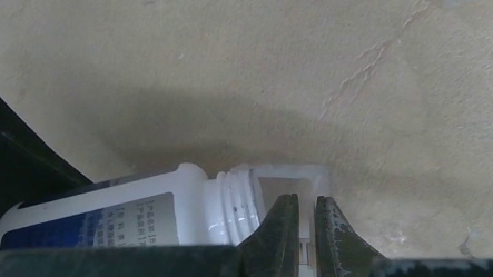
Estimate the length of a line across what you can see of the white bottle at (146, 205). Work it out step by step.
Real size ≈ 8.6 cm
Edges: (6, 212), (263, 201)
Size in pixels = √((263 - 6)² + (212 - 201)²) = 257 px
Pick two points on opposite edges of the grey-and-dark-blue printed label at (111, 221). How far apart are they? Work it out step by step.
Real size ≈ 5.0 cm
Edges: (22, 227), (174, 218)
Size in pixels = √((174 - 22)² + (227 - 218)²) = 152 px
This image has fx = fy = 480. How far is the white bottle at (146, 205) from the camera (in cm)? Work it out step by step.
Distance from the camera = focal length · real size / size in pixels = 480 · 8.6 / 257 = 16.1 cm
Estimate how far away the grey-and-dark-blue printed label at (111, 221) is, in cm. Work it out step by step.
Distance from the camera = focal length · real size / size in pixels = 480 · 5.0 / 152 = 15.8 cm
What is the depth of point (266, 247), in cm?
9.4
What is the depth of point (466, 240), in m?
0.190
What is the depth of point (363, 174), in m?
0.199
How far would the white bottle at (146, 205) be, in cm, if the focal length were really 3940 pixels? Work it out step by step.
Distance from the camera = focal length · real size / size in pixels = 3940 · 8.6 / 257 = 131.8 cm
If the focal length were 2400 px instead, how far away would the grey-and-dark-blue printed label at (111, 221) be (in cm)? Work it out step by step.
Distance from the camera = focal length · real size / size in pixels = 2400 · 5.0 / 152 = 78.9 cm
